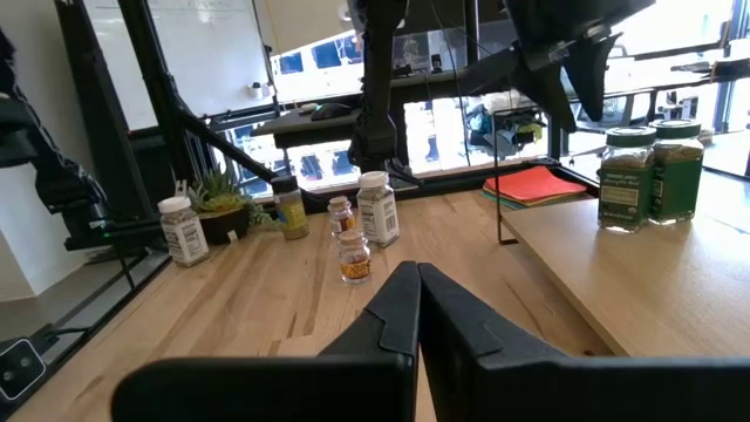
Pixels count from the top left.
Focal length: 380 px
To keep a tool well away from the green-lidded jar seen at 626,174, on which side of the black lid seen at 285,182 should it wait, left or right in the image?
left
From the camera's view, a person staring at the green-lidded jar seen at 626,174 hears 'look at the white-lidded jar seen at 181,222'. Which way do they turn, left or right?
left
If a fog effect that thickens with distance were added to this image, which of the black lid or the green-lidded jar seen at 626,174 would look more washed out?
the black lid
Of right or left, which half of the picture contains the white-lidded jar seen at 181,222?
left
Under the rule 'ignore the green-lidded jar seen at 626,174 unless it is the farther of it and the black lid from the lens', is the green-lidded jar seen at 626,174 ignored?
yes
